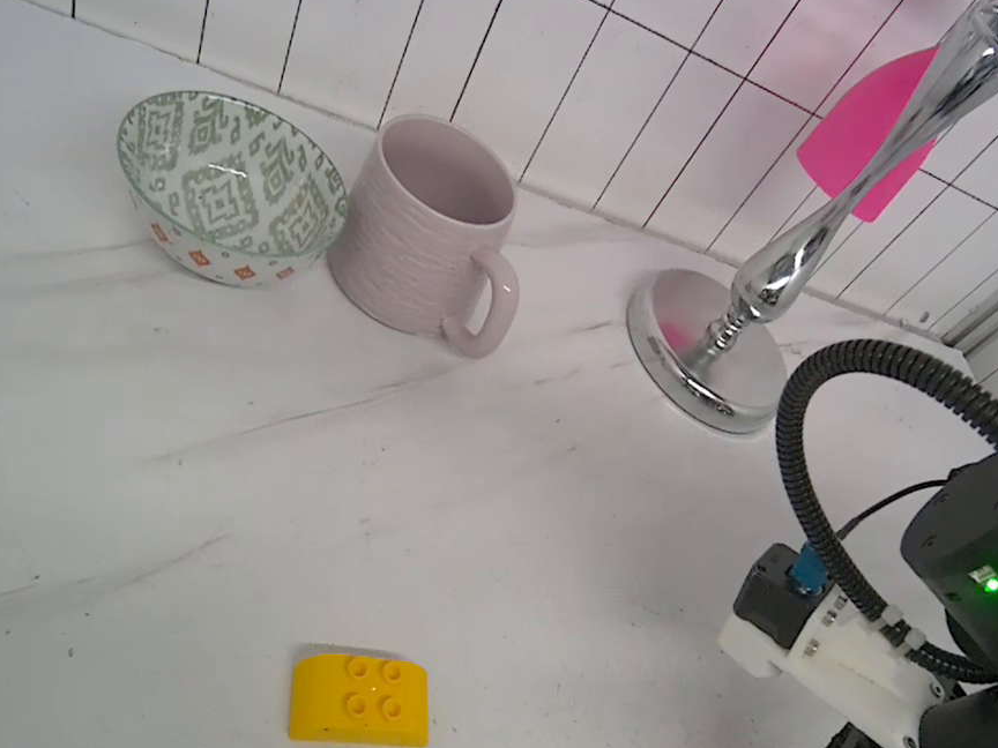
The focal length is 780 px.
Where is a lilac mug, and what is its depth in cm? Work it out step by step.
Location: (417, 255)
Endpoints: (404, 331), (475, 137)
Span in pixels = √((475 − 404)² + (331 − 137)²) = 207 px
Real span ≈ 12.0 cm
Distance = focal length × real span ÷ span in pixels = 780 × 12.0 ÷ 207 = 45.2 cm
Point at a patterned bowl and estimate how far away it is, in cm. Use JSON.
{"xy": [239, 187], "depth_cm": 44.5}
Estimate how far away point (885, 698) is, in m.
0.314
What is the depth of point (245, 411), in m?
0.403
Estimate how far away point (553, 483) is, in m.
0.486
